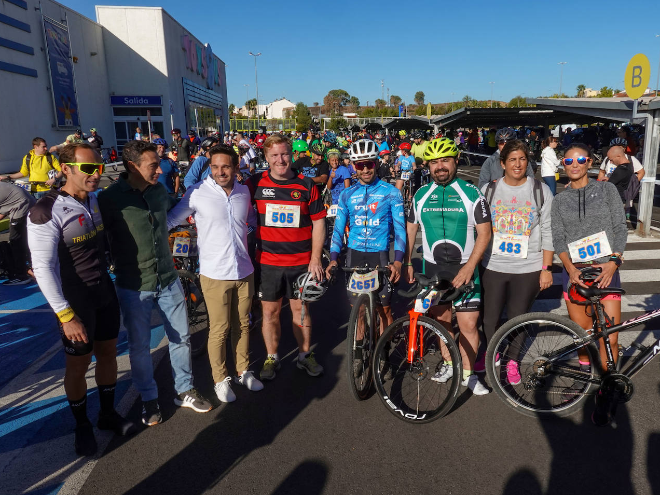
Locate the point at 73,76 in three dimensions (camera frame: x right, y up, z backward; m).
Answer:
(-17.09, 11.42, -31.52)

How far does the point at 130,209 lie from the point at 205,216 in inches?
23.7

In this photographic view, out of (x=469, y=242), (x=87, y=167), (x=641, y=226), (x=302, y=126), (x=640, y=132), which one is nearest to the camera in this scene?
(x=87, y=167)

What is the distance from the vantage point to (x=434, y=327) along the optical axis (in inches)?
138

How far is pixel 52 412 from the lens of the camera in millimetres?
3819

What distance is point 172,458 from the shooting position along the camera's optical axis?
127 inches

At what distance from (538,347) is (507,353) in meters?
0.30

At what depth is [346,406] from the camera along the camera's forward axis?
3850mm

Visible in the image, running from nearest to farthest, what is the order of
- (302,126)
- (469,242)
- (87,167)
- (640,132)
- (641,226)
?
(87,167) → (469,242) → (641,226) → (640,132) → (302,126)

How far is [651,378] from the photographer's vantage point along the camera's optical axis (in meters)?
4.10

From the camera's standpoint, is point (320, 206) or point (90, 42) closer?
point (320, 206)

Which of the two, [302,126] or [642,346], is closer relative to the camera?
[642,346]

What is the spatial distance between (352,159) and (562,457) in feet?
8.83

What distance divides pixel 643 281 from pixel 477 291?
4.48 metres

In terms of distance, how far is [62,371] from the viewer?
4.54m

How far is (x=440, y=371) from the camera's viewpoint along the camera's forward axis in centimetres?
396

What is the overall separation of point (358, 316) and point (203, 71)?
190ft

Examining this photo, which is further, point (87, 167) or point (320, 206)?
point (320, 206)

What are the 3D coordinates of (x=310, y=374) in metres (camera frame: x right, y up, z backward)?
(-0.18, -1.17, -4.33)

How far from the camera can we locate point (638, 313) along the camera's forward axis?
5.57m

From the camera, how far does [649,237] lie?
9475mm

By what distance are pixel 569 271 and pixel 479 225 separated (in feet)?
2.71

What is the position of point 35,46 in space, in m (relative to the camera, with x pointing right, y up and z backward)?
(-17.05, 11.63, -27.33)
